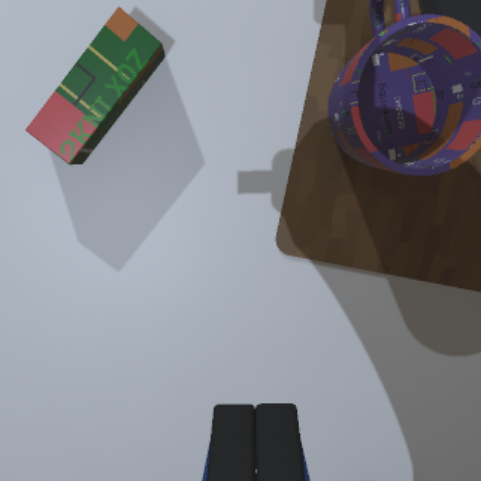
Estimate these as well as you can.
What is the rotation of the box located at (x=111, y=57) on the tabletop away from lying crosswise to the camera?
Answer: approx. 51°
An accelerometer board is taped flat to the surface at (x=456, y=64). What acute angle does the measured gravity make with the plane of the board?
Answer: approx. 3°
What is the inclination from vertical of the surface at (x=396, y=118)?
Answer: approx. 90°
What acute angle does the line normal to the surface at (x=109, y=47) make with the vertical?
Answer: approx. 0°
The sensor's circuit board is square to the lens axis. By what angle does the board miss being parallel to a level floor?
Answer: approx. 9°
